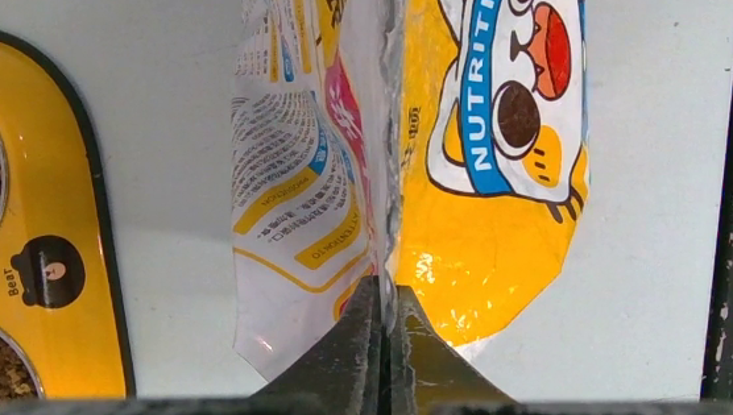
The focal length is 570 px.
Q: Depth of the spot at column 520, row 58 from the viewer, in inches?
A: approximately 7.7in
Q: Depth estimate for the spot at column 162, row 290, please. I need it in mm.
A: approximately 431mm
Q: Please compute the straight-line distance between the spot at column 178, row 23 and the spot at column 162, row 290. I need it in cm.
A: approximately 19.4cm
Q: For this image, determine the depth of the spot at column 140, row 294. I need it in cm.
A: approximately 43.6cm
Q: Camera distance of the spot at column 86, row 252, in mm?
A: approximately 423mm
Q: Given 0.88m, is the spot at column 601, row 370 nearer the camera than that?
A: yes
